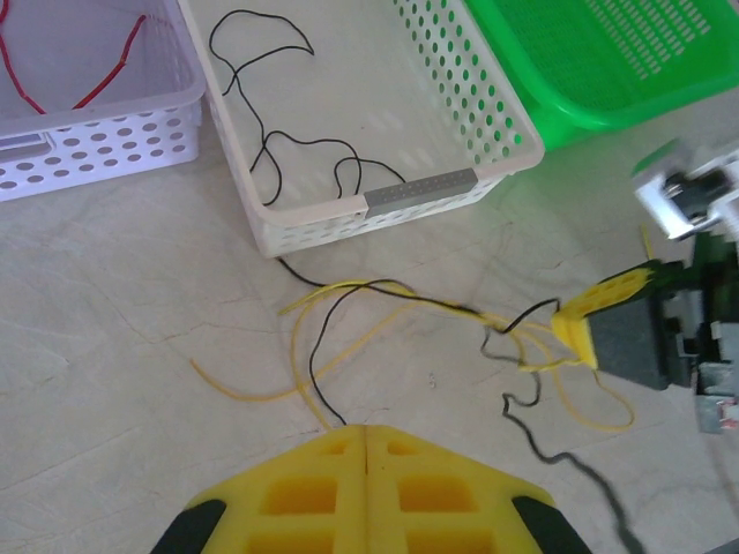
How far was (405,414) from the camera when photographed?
12.35 inches

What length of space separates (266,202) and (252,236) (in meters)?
0.028

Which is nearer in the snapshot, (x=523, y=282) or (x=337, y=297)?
(x=337, y=297)

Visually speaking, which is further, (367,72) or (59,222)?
(367,72)

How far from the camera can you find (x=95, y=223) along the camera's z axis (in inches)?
12.07

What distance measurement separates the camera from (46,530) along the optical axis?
24.5 cm

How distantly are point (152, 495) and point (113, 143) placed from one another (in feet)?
0.702

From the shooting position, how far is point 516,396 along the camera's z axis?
13.32 inches

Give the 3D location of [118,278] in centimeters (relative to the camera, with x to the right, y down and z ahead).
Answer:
(-16.2, 0.0, 29.8)

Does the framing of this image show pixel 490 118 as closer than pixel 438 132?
Yes

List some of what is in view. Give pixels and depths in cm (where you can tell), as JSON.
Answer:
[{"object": "white basket", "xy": [415, 194], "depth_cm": 27.8}, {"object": "black cable", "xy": [265, 141]}]

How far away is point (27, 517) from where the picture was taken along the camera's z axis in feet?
0.804

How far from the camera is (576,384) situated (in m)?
0.354

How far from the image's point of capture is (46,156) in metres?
0.266

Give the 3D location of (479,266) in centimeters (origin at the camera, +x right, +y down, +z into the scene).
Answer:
(9.5, -1.0, 37.0)

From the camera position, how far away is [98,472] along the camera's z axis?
10.22 inches

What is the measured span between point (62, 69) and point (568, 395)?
456 mm

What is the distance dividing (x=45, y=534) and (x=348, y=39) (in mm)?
426
